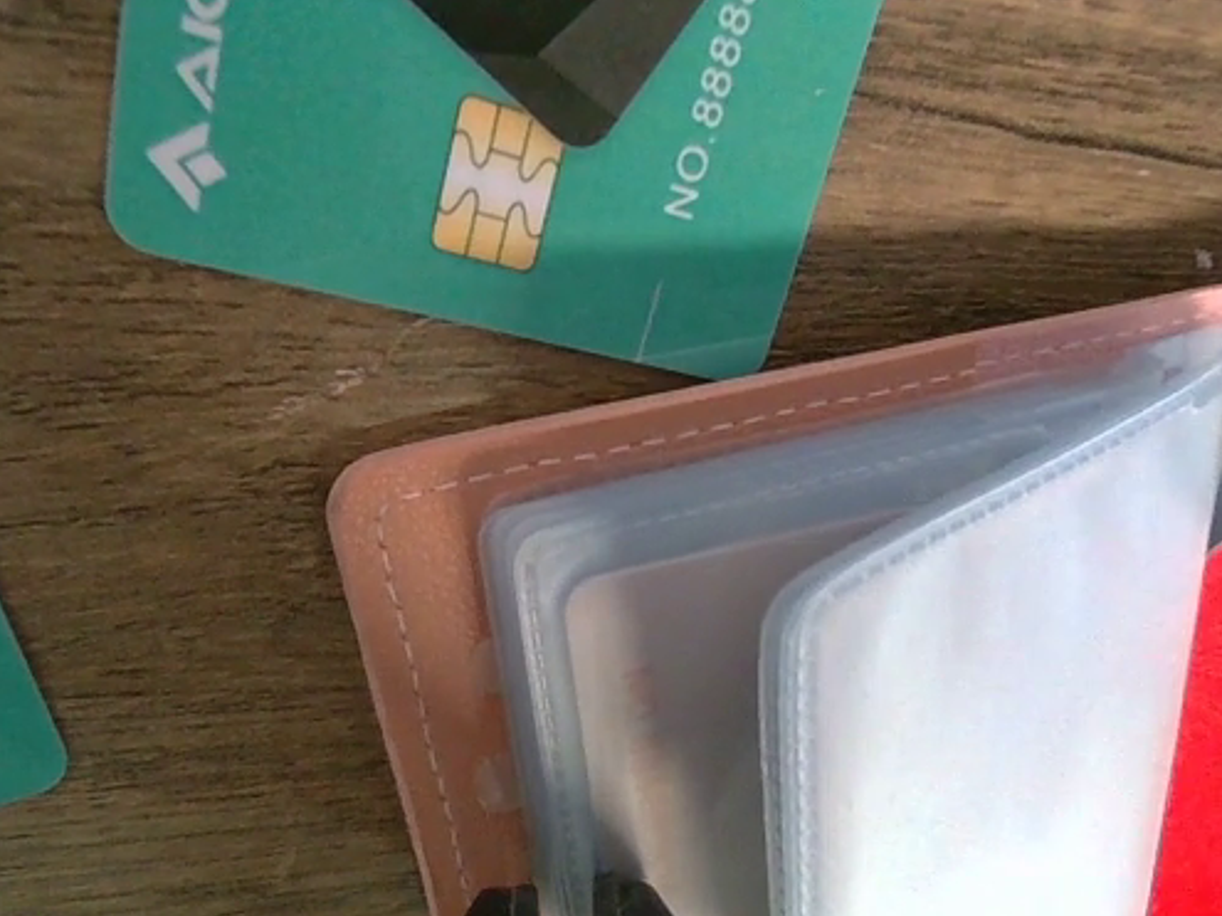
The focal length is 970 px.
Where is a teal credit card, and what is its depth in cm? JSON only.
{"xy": [339, 141], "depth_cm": 6.8}
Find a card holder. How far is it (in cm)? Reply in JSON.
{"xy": [415, 507], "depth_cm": 8.0}
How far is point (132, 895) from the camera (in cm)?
8.8
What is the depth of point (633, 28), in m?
0.071
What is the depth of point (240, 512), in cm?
7.7
